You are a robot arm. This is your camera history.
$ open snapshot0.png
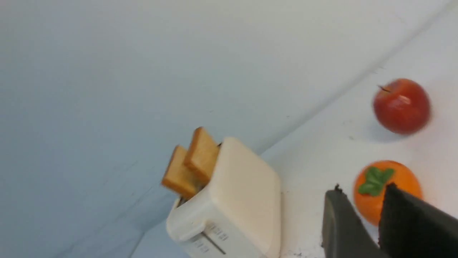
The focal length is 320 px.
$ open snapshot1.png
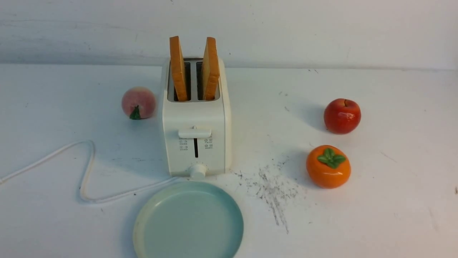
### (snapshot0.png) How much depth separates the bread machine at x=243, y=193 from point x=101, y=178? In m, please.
about 0.533 m

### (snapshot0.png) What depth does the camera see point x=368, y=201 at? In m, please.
about 0.389 m

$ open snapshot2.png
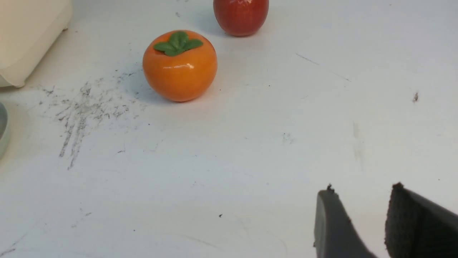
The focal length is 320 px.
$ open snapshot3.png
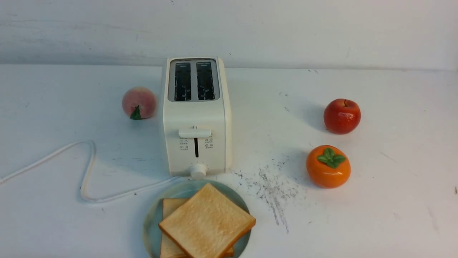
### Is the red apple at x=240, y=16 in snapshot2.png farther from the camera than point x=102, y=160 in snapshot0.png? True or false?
false

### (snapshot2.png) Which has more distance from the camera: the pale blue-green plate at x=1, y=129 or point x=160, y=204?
the pale blue-green plate at x=1, y=129

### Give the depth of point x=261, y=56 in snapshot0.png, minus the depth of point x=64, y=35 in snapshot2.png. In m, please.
0.261 m

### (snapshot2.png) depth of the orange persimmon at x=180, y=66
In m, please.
about 0.334 m

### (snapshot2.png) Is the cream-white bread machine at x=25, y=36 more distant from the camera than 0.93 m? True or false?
false

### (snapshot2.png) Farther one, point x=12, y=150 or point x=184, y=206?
point x=12, y=150

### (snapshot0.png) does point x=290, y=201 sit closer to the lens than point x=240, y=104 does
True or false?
true

